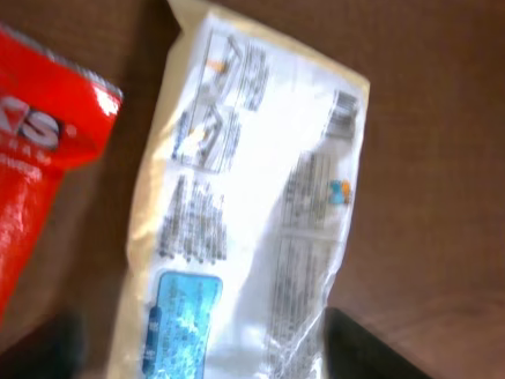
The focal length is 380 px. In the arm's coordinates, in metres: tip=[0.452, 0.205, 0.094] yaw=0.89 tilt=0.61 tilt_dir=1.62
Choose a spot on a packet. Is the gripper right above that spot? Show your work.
Packet: pixel (247, 178)
Where the gripper would land: (107, 252)
Gap right in the image ≈ 0.059 m
Gap up in the image ≈ 0.036 m
Image right, in the arm's axes = (cos(yaw), sin(yaw)) = (cos(0.89), sin(0.89)) = (0.629, 0.777)
Image up, in the arm's axes = (-sin(yaw), cos(yaw)) = (-0.777, 0.629)
Move = gap right * image right + gap up * image up = 0.059 * (0.629, 0.777) + 0.036 * (-0.777, 0.629) = (0.009, 0.068) m
Goal = tip + move = (0.452, 0.205) + (0.009, 0.068) = (0.461, 0.273) m
Length of the move = sqrt(0.009^2 + 0.068^2) = 0.069 m
Lined up (within 0.02 m)? 0.069 >= 0.02, so no
